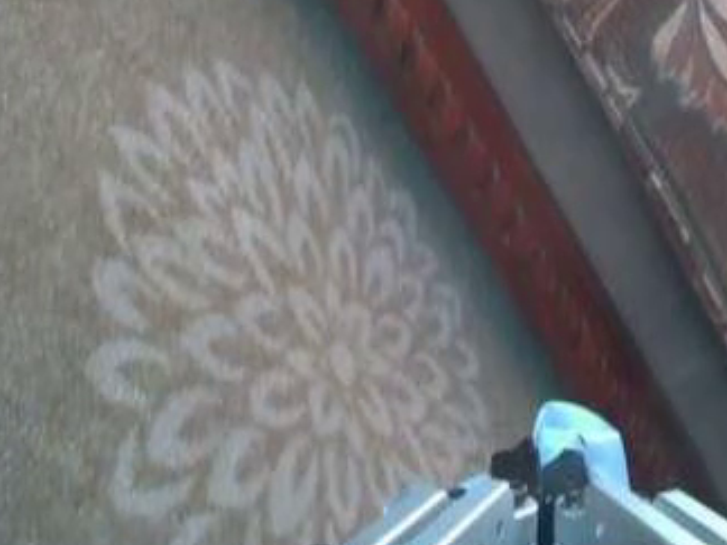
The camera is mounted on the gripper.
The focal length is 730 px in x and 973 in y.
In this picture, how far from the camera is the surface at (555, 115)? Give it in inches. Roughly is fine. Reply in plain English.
Measured from the camera, the surface at (555, 115) is 26 in away.

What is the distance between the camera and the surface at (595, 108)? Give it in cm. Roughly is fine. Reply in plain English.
Relative to the camera, the surface at (595, 108) sits at a depth of 65 cm.

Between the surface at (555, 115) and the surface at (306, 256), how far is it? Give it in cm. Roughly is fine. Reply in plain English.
The surface at (306, 256) and the surface at (555, 115) sit about 25 cm from each other.

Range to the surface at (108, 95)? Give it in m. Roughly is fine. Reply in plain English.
In camera coordinates, the surface at (108, 95) has a depth of 0.56 m.

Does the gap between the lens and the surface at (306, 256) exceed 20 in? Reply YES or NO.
YES

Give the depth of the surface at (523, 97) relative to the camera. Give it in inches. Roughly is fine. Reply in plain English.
The depth of the surface at (523, 97) is 26 in.

